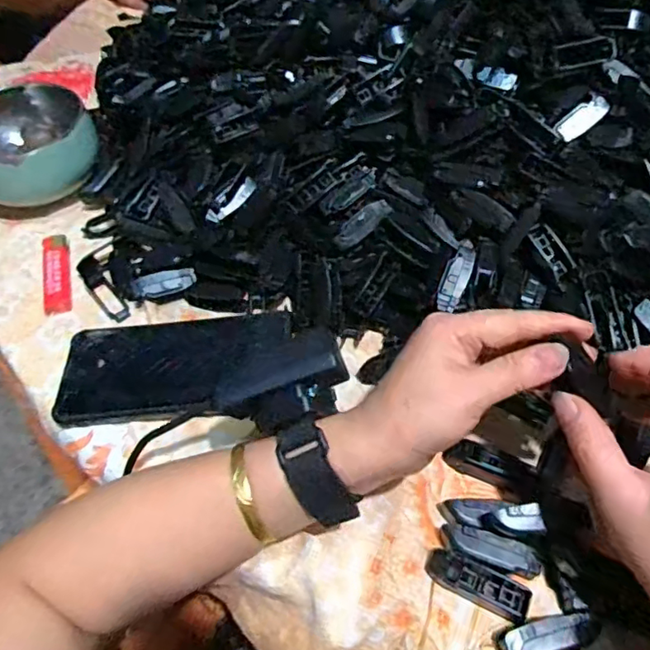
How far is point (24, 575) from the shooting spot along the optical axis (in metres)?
0.291

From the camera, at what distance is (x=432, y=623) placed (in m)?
0.303

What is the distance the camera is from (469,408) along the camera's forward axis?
0.866 ft

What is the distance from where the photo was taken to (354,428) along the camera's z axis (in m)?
0.279

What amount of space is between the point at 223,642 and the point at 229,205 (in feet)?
1.101

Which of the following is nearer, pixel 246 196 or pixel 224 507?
pixel 224 507

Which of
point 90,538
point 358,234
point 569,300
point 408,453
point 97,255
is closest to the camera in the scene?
point 408,453

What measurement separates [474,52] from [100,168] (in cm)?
33.5

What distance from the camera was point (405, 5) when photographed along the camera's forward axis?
0.420 metres

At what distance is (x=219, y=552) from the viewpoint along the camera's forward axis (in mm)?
309

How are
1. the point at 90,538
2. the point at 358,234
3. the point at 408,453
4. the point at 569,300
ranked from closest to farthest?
the point at 408,453 → the point at 90,538 → the point at 569,300 → the point at 358,234

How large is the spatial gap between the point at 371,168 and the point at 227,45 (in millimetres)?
189

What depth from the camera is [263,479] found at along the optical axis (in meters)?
0.294

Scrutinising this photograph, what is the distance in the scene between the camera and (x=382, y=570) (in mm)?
320

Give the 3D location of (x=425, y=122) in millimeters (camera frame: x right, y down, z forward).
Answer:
(75, -150, 411)

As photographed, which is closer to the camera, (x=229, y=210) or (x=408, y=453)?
(x=408, y=453)

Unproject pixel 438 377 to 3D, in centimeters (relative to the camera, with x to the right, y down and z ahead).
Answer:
(5.5, 2.5, 26.5)

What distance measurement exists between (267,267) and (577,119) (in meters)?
0.251

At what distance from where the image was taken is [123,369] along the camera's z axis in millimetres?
398

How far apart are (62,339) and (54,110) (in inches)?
9.02

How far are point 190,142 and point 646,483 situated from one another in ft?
1.379

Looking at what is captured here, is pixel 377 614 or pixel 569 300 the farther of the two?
pixel 569 300

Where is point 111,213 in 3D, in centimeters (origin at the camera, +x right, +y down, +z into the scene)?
(-18.2, -9.6, 47.8)
